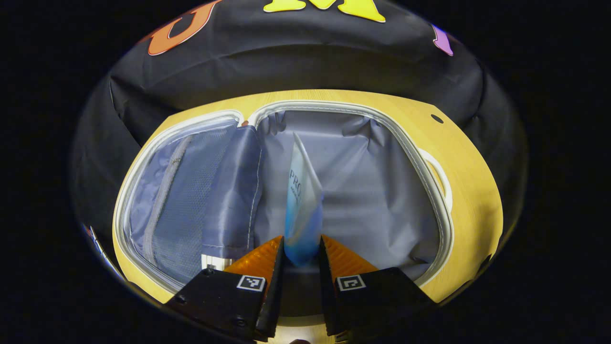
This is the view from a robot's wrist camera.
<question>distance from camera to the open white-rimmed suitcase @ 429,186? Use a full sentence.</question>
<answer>Looking through the camera, the open white-rimmed suitcase @ 429,186 is about 12.4 cm away.</answer>
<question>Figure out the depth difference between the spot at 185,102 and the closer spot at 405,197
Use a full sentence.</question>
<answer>The spot at 185,102 is more remote from the camera than the spot at 405,197 by 20.0 cm.</answer>
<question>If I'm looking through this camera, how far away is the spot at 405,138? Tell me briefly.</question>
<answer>The camera depth at the spot at 405,138 is 16.3 cm.</answer>
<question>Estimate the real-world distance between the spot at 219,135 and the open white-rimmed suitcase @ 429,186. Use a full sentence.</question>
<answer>Measured in 3D, the distance from the spot at 219,135 to the open white-rimmed suitcase @ 429,186 is 28.6 cm.</answer>
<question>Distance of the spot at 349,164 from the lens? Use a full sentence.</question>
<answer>The estimated depth of the spot at 349,164 from the camera is 21.6 cm.</answer>
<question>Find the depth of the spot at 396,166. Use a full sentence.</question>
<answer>The z-distance from the camera to the spot at 396,166 is 17.8 cm.</answer>
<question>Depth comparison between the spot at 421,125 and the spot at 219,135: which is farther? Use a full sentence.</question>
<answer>Seen from the camera, of the spot at 421,125 and the spot at 219,135 the further one is the spot at 421,125.</answer>
